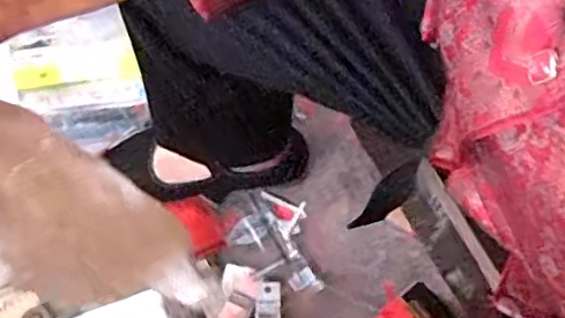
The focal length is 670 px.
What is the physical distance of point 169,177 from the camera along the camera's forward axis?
70.8 centimetres

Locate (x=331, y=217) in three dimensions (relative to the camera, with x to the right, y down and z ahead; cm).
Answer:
(5.3, 6.7, 74.1)

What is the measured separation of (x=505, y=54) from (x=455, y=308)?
50.9cm

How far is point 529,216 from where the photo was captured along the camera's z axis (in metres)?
0.25

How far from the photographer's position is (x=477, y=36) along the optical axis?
0.26 metres

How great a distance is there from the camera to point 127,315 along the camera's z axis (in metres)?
0.25

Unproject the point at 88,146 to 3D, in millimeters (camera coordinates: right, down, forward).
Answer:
(-210, -11, 734)

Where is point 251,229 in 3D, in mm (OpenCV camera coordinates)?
(-35, 80, 739)

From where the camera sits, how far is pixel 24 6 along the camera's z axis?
0.857 ft

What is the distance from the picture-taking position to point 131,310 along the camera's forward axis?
0.806 feet

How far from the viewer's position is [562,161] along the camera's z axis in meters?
0.23

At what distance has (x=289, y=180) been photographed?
74.9 centimetres

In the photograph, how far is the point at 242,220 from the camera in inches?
29.33
